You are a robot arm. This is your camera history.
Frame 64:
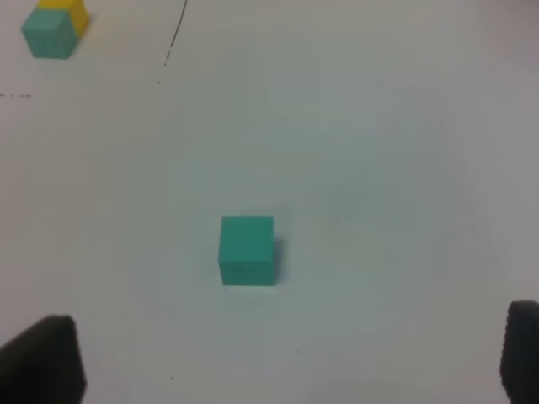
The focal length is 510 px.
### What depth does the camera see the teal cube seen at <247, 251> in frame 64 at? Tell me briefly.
It's about 0.377 metres away.

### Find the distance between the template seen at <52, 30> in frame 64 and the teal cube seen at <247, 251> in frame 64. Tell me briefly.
About 0.342 metres.

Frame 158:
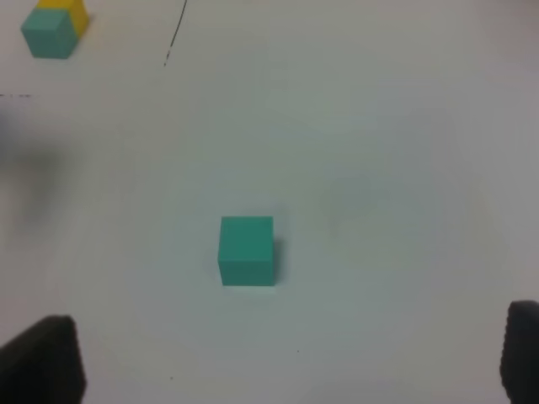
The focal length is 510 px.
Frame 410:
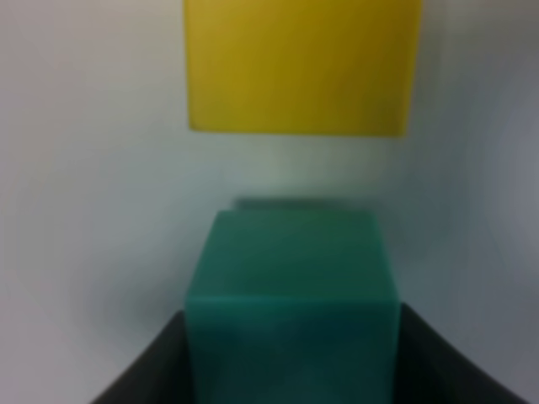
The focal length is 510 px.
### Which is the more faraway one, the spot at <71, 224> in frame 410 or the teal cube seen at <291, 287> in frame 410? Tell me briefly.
The spot at <71, 224> in frame 410 is the more distant one.

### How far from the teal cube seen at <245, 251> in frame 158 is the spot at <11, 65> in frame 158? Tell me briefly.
About 0.371 metres.

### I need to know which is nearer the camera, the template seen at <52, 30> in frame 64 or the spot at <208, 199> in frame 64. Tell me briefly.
Pretty sure it's the spot at <208, 199> in frame 64.

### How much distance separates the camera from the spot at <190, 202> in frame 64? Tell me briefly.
0.447 metres, roughly.

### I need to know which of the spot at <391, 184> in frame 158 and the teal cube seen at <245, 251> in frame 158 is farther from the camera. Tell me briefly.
I think the spot at <391, 184> in frame 158.

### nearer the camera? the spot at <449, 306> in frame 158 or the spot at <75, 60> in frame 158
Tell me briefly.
The spot at <449, 306> in frame 158 is nearer the lens.

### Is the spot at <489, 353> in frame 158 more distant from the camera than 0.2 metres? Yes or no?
yes

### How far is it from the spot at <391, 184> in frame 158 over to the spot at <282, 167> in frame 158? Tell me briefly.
It's about 0.099 metres.

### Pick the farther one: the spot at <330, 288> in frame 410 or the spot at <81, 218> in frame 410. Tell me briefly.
My answer is the spot at <81, 218> in frame 410.

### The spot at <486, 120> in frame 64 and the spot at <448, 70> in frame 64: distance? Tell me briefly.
Straight line: 0.083 metres.

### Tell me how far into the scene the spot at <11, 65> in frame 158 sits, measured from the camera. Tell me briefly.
Maybe 0.563 metres.

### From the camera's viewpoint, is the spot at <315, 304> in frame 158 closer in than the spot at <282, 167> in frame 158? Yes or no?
yes

